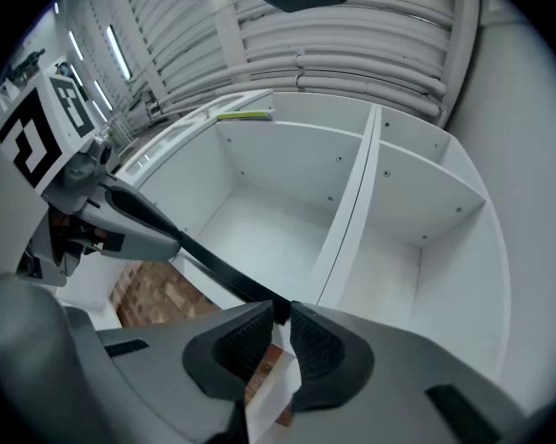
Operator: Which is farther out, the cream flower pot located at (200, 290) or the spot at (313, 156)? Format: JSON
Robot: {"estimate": null}
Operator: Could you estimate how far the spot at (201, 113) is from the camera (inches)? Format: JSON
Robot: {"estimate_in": 18.2}
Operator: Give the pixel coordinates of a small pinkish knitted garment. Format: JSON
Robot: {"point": null}
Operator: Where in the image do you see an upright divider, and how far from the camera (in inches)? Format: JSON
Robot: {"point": [348, 220], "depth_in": 5.3}
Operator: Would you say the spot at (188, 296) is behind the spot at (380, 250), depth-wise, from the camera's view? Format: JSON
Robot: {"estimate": true}
